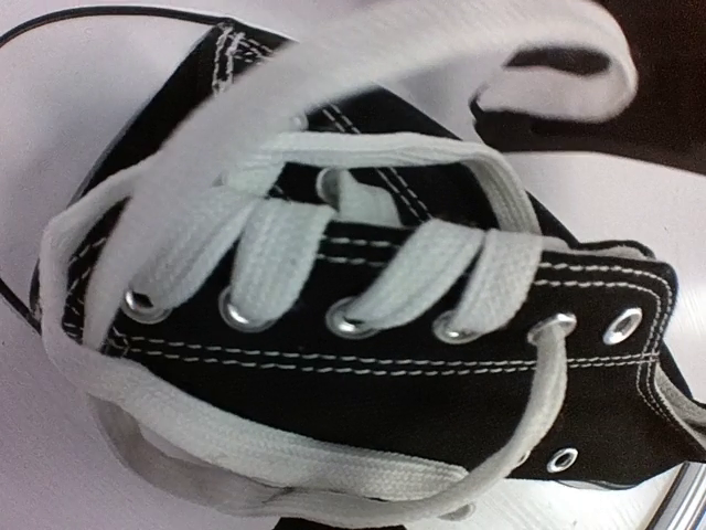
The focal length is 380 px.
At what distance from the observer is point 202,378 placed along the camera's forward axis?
60 millimetres

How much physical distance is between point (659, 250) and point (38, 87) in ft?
0.890

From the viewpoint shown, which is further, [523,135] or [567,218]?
[567,218]

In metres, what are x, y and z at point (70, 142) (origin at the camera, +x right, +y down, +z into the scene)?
(-0.078, -0.033, 0.084)

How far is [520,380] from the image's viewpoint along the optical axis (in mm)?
64

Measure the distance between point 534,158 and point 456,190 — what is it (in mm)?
78

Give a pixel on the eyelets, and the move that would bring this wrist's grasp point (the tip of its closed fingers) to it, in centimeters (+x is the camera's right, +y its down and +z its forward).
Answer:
(353, 318), offset (0.1, -4.3, -3.7)

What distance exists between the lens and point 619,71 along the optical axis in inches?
2.42

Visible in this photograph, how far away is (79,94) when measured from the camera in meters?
0.086

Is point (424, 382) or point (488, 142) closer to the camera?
point (424, 382)

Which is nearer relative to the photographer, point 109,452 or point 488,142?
point 109,452

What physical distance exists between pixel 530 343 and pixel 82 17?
0.512ft

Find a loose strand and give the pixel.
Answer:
(364, 55)

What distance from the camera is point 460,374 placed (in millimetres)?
64

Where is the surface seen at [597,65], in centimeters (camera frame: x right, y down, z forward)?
(5.8, -4.4, 6.4)

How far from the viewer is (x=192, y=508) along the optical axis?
0.277 feet

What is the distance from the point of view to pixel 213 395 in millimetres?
62

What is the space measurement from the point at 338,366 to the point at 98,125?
92 millimetres

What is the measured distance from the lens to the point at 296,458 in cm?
6.2
